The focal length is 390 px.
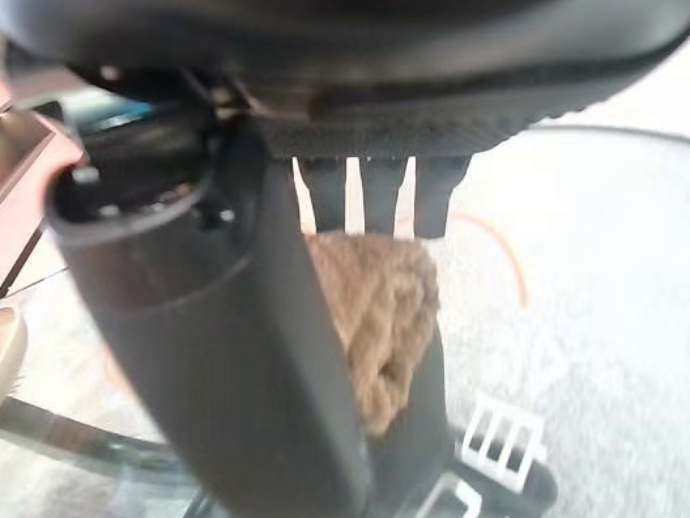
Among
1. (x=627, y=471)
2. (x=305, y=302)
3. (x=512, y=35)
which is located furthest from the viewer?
(x=627, y=471)

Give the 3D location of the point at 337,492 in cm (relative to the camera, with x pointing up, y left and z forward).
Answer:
(-5.3, 0.1, 8.8)

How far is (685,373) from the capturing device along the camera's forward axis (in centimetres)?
12.2

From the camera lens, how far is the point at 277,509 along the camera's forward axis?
86 millimetres

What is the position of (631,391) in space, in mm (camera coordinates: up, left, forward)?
(-43, -93, 126)

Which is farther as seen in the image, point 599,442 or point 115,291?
point 599,442

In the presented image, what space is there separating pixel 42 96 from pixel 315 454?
0.077 metres

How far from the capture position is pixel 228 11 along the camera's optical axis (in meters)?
0.044

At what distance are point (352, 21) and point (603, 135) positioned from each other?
183 millimetres

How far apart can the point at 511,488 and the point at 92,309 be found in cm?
12.9

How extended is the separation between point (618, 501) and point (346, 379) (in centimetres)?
9.1

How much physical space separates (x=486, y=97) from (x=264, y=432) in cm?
6.9

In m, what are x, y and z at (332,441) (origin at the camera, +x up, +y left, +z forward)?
(-0.038, 0.002, 0.082)

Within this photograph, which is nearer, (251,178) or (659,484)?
(251,178)

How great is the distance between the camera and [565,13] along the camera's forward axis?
45mm

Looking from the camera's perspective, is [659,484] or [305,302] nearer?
[305,302]

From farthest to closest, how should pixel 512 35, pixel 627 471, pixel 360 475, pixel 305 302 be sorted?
pixel 627 471, pixel 360 475, pixel 305 302, pixel 512 35

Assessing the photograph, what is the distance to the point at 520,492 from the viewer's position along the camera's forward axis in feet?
0.400

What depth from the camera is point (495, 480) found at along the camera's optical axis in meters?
0.127

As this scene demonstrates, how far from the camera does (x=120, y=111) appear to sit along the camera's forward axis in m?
0.055

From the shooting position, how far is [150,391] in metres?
0.069

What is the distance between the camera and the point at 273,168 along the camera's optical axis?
0.064 metres

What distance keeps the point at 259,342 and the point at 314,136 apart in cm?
3.5
